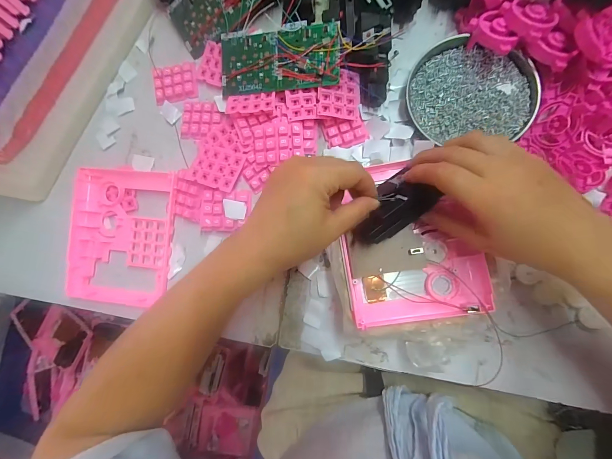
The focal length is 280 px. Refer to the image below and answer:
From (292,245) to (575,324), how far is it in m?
0.318

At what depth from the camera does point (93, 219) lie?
0.368 meters

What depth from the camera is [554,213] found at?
0.194 metres

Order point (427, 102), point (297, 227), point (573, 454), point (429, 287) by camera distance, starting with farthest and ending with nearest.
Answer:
point (573, 454)
point (427, 102)
point (429, 287)
point (297, 227)

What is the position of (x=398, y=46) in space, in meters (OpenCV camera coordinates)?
(0.114, -0.226, 0.350)

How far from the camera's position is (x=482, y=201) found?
0.659 feet

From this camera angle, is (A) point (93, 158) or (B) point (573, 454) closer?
(A) point (93, 158)

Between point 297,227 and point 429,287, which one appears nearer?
point 297,227

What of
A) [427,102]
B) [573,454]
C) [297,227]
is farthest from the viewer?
[573,454]

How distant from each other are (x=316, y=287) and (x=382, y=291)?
3.11 inches

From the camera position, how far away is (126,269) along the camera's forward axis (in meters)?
0.361

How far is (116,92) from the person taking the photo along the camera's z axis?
0.392 m

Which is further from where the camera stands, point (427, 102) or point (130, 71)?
point (130, 71)

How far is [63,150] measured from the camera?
39.4 cm

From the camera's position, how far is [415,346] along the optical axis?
0.947ft

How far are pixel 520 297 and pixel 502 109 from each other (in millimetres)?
209

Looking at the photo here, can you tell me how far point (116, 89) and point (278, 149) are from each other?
0.260m

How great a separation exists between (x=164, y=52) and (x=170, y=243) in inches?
10.17

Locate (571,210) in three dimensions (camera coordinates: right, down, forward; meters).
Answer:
(0.181, -0.013, 0.193)

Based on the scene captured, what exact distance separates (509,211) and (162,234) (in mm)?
356

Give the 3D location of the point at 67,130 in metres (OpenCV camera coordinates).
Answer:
(-0.330, -0.137, 0.392)

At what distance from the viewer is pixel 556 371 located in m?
0.298

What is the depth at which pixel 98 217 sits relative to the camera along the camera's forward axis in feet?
1.208
